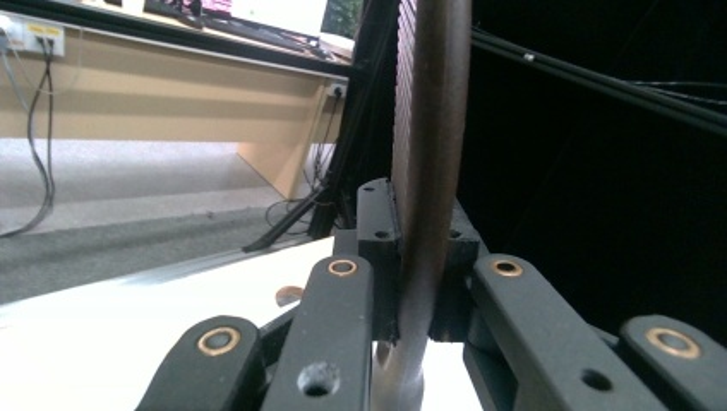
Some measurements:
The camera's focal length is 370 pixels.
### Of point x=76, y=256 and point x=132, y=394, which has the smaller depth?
point x=132, y=394

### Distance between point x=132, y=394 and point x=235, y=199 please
1.62 m

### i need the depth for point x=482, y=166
1.21 m

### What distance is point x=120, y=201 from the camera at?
1.55 m

